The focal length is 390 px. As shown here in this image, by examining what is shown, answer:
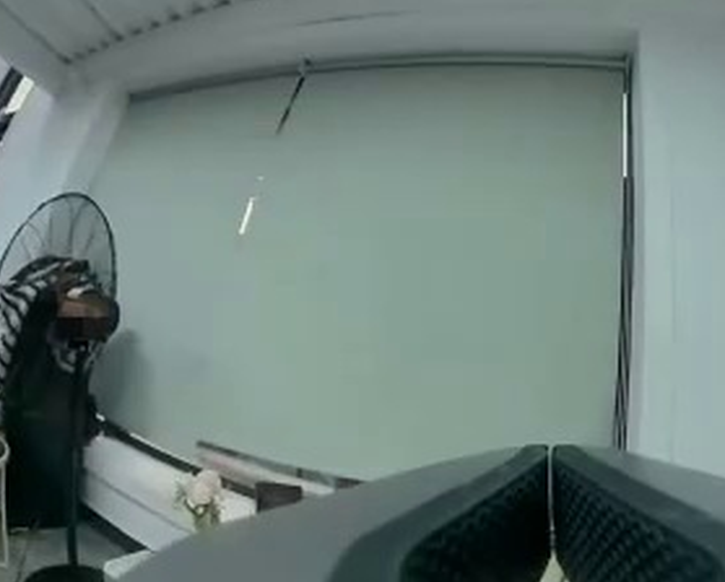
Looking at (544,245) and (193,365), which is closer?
(544,245)

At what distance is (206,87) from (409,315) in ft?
6.898

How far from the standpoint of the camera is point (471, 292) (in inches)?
59.11

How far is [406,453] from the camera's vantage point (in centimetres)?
150.3

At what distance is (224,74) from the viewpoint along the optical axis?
247.4cm

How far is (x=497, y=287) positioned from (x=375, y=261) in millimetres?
533

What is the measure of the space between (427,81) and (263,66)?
1088 mm

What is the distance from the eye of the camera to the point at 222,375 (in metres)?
1.958

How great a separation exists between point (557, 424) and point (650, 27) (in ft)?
5.800

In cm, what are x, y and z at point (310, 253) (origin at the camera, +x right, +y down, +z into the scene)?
(-23.4, -16.5, 186.7)

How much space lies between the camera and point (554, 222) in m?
1.402

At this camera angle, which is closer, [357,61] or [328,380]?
[328,380]

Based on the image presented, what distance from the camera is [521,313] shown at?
4.594 feet

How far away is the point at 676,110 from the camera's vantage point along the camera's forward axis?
1047mm

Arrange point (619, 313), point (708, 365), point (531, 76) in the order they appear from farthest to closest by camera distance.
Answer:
point (531, 76)
point (619, 313)
point (708, 365)

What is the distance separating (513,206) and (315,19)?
1.463 meters

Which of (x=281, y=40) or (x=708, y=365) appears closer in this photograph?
(x=708, y=365)

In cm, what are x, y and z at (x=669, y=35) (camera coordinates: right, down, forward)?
(120.2, -114.4, 111.2)

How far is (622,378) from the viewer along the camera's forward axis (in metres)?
1.185

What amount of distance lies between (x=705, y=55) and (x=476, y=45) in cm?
109.0

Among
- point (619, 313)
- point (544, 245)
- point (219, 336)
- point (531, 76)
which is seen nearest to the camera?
point (619, 313)

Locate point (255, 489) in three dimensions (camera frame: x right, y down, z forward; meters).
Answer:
(-0.443, 0.738, 1.538)

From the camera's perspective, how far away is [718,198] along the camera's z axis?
3.032 ft
